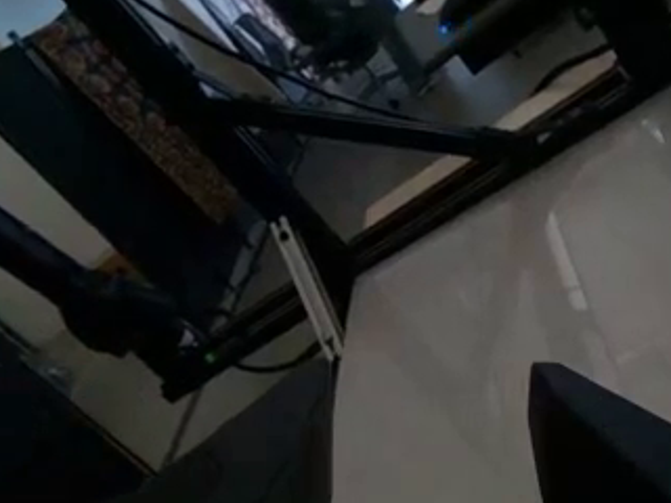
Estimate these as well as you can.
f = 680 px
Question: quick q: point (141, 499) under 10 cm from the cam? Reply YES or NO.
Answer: YES

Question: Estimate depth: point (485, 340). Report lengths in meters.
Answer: 0.476 m

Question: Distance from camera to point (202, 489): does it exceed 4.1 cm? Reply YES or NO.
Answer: YES

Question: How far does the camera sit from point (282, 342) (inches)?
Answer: 29.4 in

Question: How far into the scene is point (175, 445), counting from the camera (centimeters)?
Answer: 282.7 cm

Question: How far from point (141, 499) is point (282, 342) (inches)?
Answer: 27.1 in

